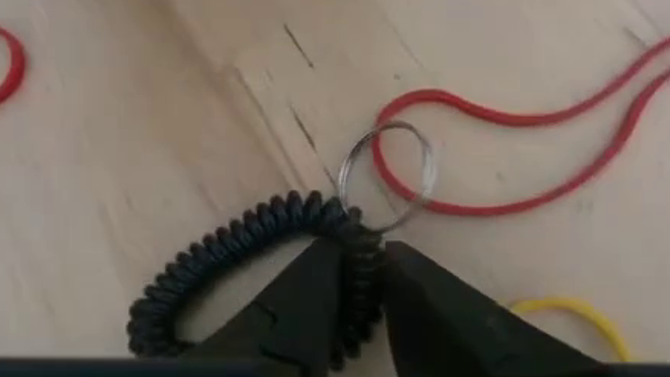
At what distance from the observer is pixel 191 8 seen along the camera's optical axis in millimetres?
127

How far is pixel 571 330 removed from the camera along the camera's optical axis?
0.351ft

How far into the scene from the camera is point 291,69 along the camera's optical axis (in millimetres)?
122

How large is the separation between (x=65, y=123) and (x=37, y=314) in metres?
0.048

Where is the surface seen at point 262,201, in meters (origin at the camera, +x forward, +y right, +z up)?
(0.117, -0.017, -0.003)

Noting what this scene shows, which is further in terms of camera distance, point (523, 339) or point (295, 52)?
point (295, 52)

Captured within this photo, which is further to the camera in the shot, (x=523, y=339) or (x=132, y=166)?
(x=132, y=166)

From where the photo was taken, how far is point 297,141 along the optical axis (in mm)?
119

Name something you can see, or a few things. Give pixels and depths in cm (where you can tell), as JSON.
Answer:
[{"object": "black coil", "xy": [245, 268], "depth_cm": 11.5}, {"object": "metal ring", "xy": [386, 175]}]

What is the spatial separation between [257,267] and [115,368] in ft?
0.265

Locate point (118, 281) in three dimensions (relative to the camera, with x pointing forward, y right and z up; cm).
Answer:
(11.6, -5.1, -2.2)

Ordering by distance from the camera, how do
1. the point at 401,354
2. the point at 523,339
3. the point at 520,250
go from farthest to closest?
1. the point at 520,250
2. the point at 401,354
3. the point at 523,339

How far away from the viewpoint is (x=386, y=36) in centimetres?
12.1

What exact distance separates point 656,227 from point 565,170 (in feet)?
0.073

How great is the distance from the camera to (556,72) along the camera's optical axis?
0.117 metres

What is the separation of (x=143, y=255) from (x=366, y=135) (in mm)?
60

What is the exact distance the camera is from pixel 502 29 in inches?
4.70

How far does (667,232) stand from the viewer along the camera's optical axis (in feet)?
0.357
